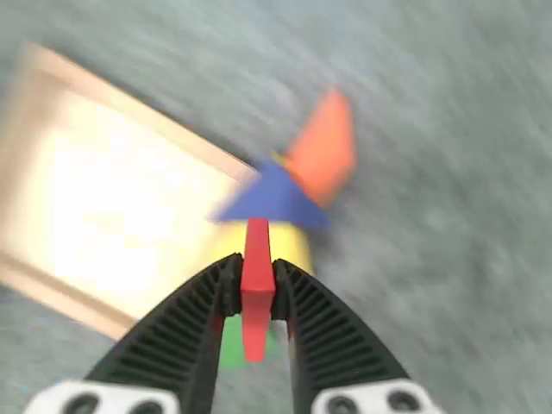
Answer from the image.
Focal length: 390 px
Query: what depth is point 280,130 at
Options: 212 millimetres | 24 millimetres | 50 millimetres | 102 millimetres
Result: 212 millimetres
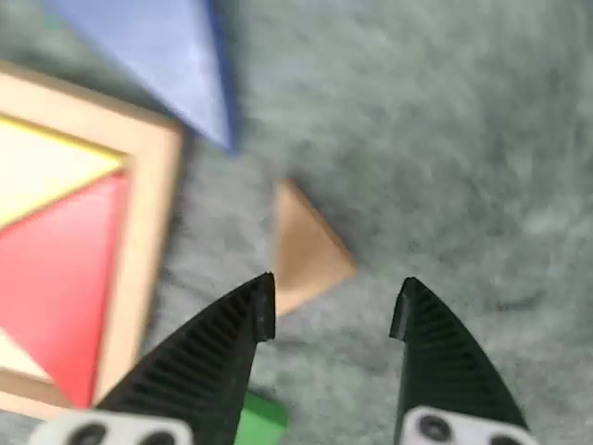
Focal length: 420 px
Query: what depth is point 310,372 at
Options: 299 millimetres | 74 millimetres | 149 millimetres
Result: 149 millimetres
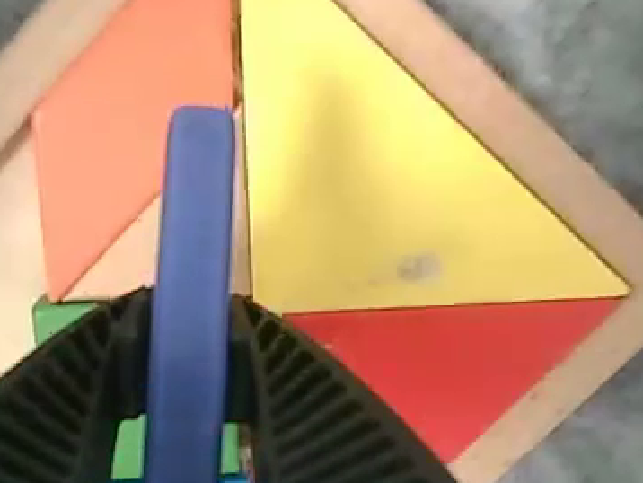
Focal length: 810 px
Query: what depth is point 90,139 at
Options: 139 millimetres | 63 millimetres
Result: 139 millimetres
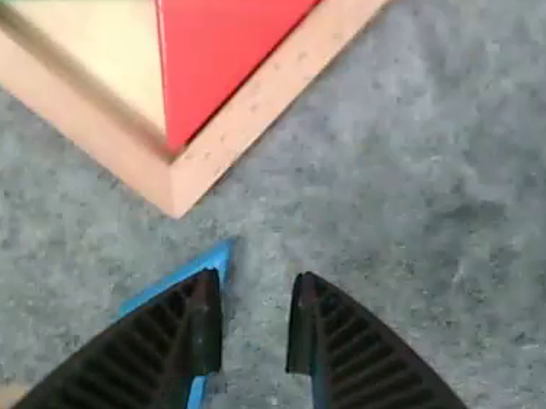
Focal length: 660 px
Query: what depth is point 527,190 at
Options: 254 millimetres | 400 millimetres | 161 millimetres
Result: 161 millimetres
